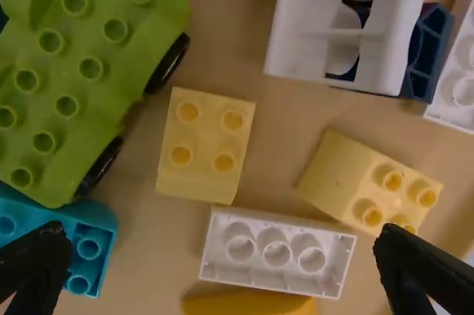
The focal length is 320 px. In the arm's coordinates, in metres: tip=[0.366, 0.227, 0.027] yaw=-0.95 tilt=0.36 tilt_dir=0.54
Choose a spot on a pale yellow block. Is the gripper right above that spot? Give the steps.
Pale yellow block: pixel (206, 145)
Where the gripper would land: (218, 201)
Offset right in the picture ≈ -0.005 m
Offset up in the picture ≈ 0.024 m
Picture right, in the arm's axes = (cos(yaw), sin(yaw)) = (cos(-0.95), sin(-0.95)) = (0.582, -0.813)
Picture up, in the arm's axes = (-sin(yaw), cos(yaw)) = (0.813, 0.582)
Move = offset right · picture right + offset up · picture up = -0.005 · (0.582, -0.813) + 0.024 · (0.813, 0.582) = (0.017, 0.018) m
Goal = tip + move = (0.366, 0.227) + (0.017, 0.018) = (0.383, 0.245) m
Length of the move = √(0.017² + 0.018²) = 0.025 m
Lined up (within 0.02 m)? 0.025 ≥ 0.02, so no
